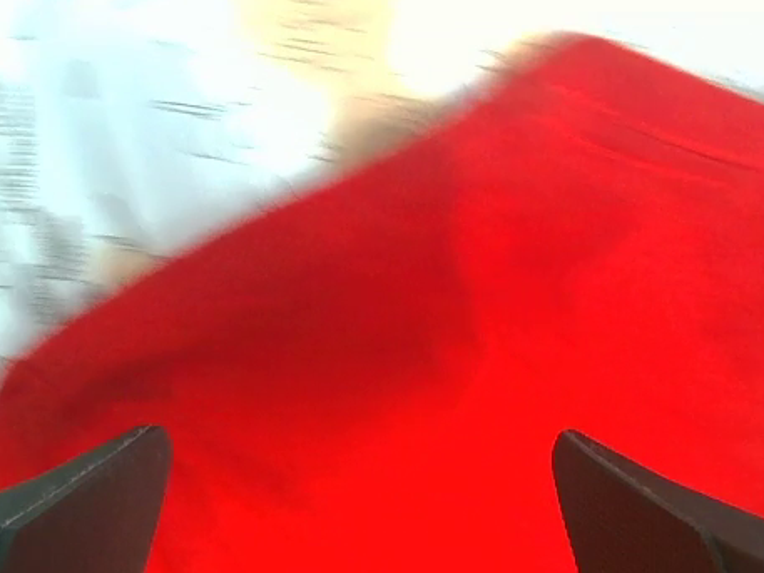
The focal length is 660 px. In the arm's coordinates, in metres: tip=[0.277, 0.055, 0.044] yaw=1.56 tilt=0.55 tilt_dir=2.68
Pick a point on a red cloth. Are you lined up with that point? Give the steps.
Red cloth: pixel (654, 263)
Where the gripper would land: (324, 384)
Gap right in the image: about 0.100 m
Gap up in the image: about 0.028 m
Image right, in the arm's axes = (cos(yaw), sin(yaw)) = (cos(1.56), sin(1.56)) = (0.011, 1.000)
Image up, in the arm's axes = (-sin(yaw), cos(yaw)) = (-1.000, 0.011)
Move = gap right * image right + gap up * image up = 0.100 * (0.011, 1.000) + 0.028 * (-1.000, 0.011) = (-0.027, 0.100) m
New position = tip + move = (0.277, 0.055) + (-0.027, 0.100) = (0.250, 0.155) m
Distance to move = sqrt((-0.027)^2 + 0.100^2) = 0.104 m
Lined up (within 0.02 m)? 0.104 >= 0.02, so no
